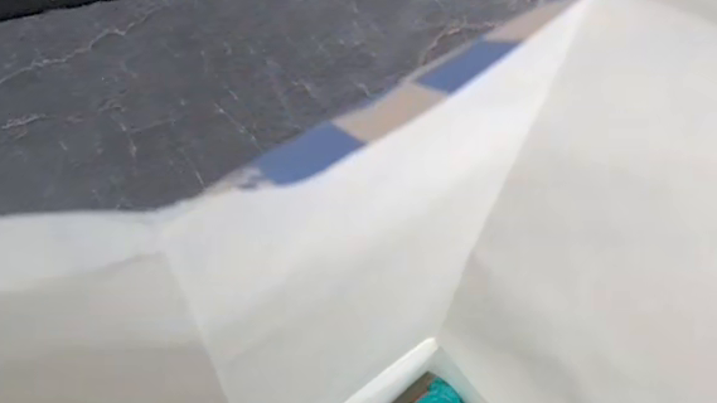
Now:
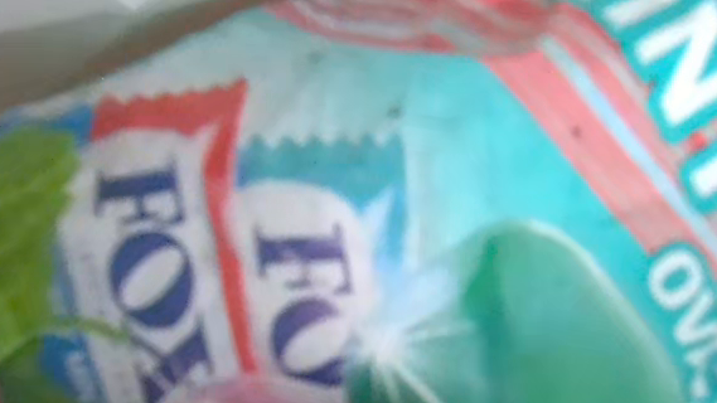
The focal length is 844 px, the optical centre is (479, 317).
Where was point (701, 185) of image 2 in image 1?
out of view
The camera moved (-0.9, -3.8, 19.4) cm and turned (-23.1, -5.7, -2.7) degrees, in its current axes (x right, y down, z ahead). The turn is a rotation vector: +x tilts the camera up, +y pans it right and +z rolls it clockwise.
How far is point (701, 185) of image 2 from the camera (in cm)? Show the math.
Match in image 1: out of view, so can't triangulate
Estimated depth ≈ 7.6 cm
